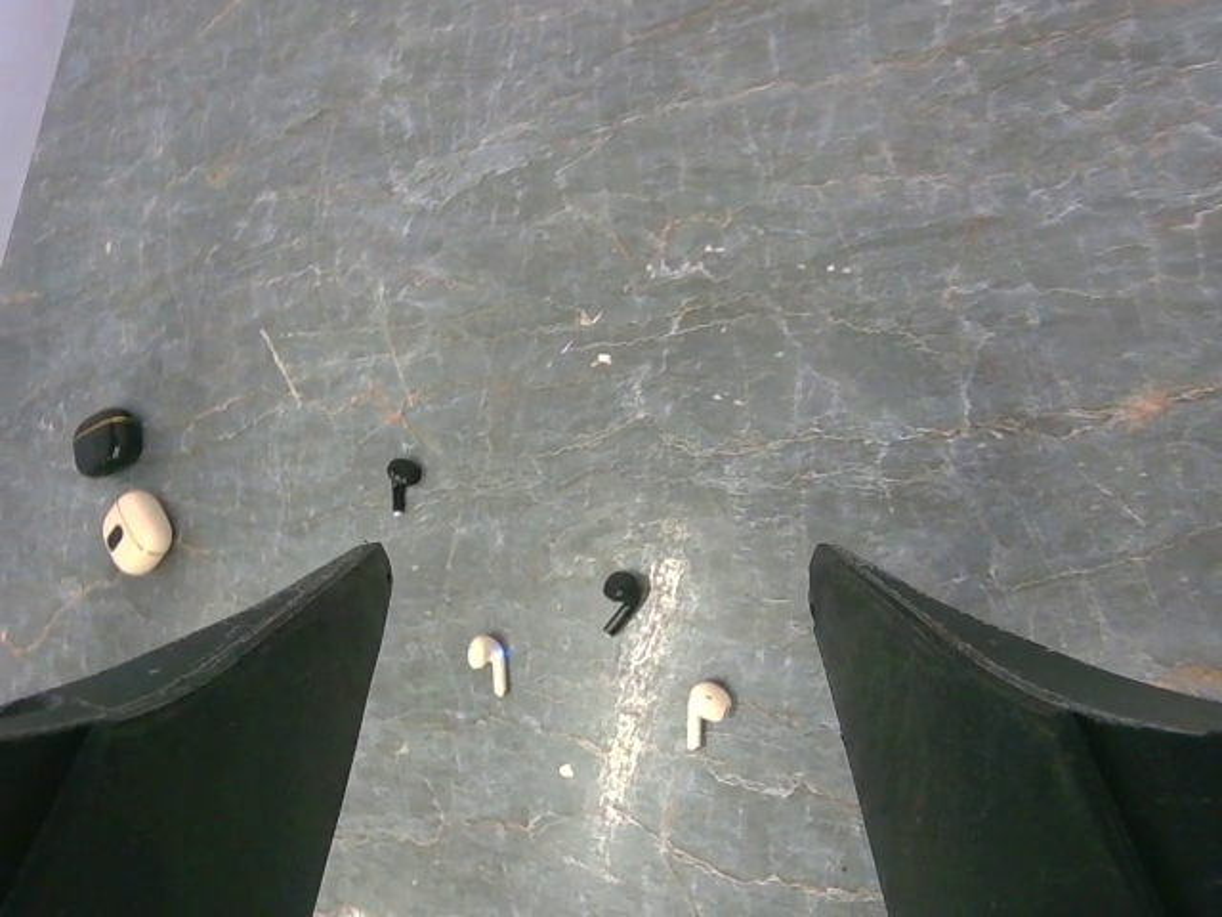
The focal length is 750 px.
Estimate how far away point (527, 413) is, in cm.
39.5
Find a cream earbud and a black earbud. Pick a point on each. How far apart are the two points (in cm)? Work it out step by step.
Cream earbud: pixel (711, 702), depth ≈ 32.5 cm
Black earbud: pixel (625, 587), depth ≈ 35.0 cm
Offset in the image plane ≈ 5.9 cm
Depth offset = 35.0 - 32.5 = 2.5 cm
Total distance = √(offset in the image plane² + depth offset²) = √(5.9² + 2.5²) = 6.4 cm
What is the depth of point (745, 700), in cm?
32.8
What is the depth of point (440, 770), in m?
0.39
